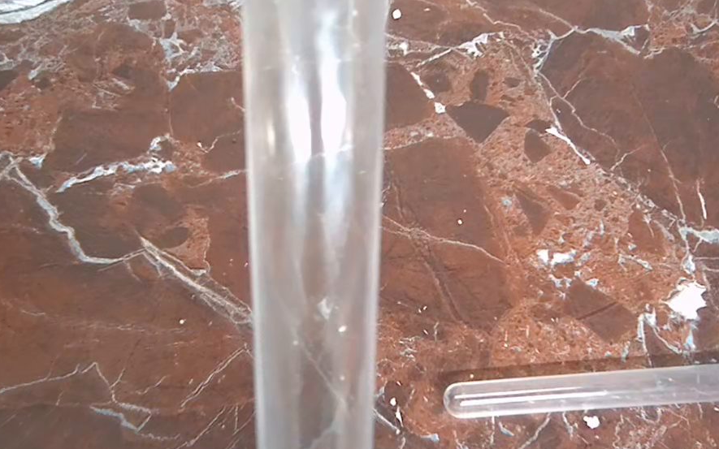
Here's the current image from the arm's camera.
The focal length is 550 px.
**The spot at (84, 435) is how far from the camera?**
0.212 m

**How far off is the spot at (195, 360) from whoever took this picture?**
0.230 m

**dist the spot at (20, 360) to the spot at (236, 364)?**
0.091 m

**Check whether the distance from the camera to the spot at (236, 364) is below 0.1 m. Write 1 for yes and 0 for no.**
0

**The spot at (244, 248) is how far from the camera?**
0.252 m

